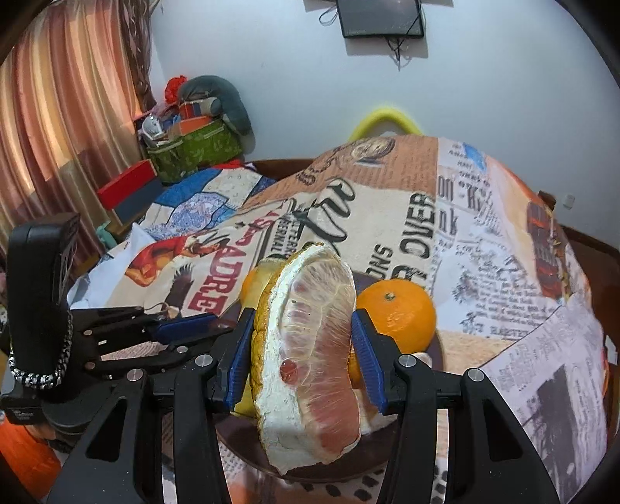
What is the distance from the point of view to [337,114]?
1162 mm

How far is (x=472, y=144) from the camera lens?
92.5 cm

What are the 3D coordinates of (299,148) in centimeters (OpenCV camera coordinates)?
(-2.3, -68.7, 141.6)

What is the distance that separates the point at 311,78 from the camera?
1057mm

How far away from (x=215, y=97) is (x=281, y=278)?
1557 millimetres

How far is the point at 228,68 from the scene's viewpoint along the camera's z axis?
1.144 metres

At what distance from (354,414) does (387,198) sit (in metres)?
0.306

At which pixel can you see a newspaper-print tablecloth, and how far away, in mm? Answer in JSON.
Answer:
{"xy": [388, 217], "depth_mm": 309}

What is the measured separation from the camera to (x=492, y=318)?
17.3 cm

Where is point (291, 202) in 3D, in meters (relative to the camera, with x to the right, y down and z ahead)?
(-0.020, -0.095, 0.408)

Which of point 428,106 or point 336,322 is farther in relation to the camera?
point 428,106

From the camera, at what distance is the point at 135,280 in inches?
11.97

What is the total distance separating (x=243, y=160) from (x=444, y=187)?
1581 millimetres

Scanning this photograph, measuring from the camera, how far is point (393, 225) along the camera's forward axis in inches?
11.73

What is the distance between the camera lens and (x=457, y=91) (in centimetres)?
77.5

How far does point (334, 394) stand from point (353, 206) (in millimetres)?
290

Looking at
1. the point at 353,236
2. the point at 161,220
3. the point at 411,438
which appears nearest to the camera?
the point at 411,438

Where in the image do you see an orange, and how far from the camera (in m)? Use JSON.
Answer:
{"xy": [397, 315], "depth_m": 0.146}

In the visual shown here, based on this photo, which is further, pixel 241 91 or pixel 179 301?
pixel 241 91

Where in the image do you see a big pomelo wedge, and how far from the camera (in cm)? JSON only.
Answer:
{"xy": [310, 349], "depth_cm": 9.6}
